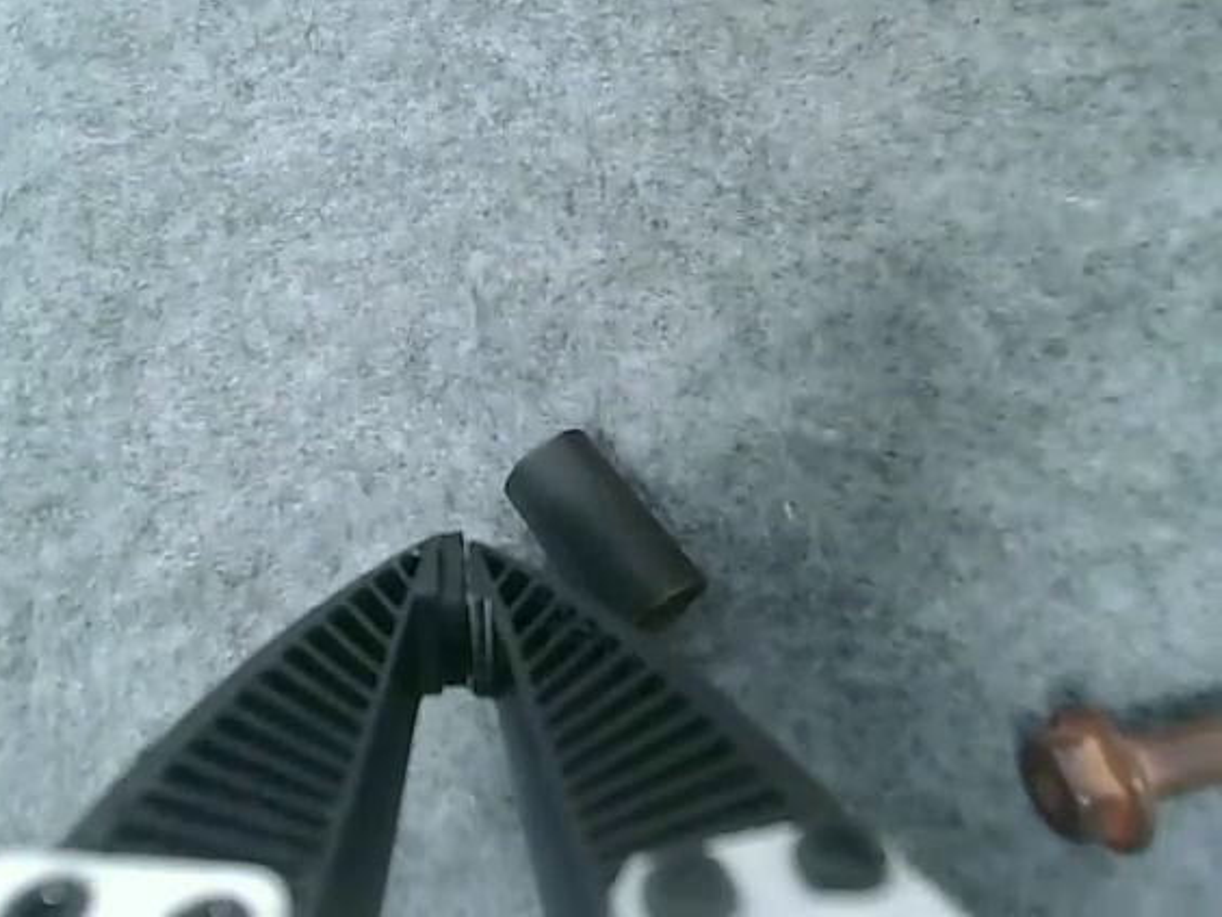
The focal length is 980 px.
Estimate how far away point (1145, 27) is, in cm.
20.3
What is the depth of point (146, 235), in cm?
21.5
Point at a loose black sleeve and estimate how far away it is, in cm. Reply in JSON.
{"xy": [603, 530], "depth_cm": 15.9}
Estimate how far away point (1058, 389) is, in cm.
17.5
